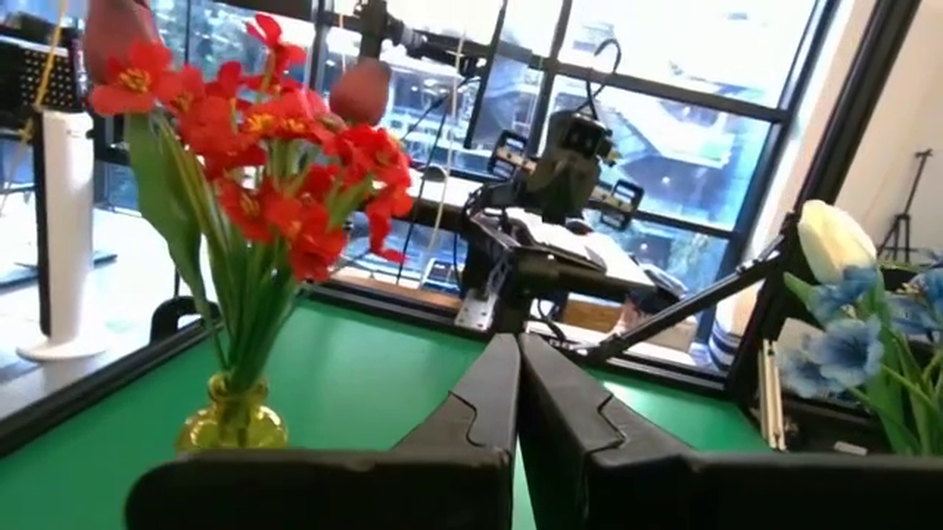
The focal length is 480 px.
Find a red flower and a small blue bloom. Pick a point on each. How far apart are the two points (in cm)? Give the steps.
Red flower: at (123, 96), depth ≈ 20.4 cm
Small blue bloom: at (846, 351), depth ≈ 22.7 cm
Gap in the image plane ≈ 34.9 cm
Depth gap = 22.7 − 20.4 = 2.3 cm
Straight-line distance = √(gap in the image plane² + depth gap²) = √(34.9² + 2.3²) = 35.0 cm
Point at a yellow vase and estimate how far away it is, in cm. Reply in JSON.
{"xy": [237, 424], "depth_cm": 28.8}
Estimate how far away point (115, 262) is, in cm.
298.6
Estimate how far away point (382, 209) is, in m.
0.26
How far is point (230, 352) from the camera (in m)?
0.28
